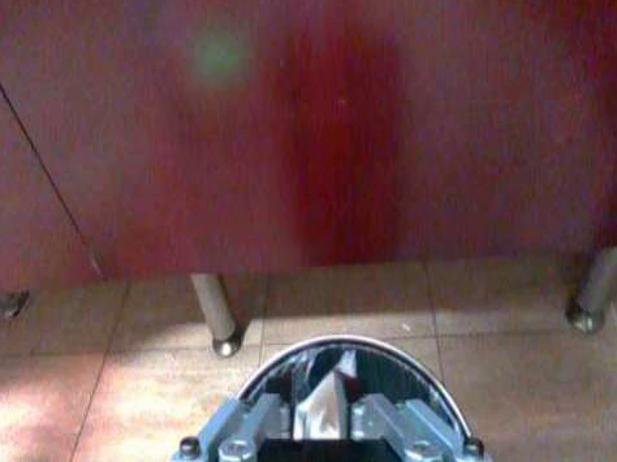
Which is the far one, the spot at pixel (158, 326) or the spot at pixel (85, 132)?
the spot at pixel (158, 326)
Please tell me the depth of the spot at pixel (603, 3) as seen from the camera. Roughly is fine.
40 cm
How far away from the viewer does the spot at pixel (367, 100) sit? Roughly is fine.
45 cm
Determine whether the spot at pixel (123, 100) or the spot at pixel (184, 418) is closer to the camera.
the spot at pixel (123, 100)
Could you estimate how far the spot at pixel (177, 302) is from the camera? Roughly is fine.
84 cm
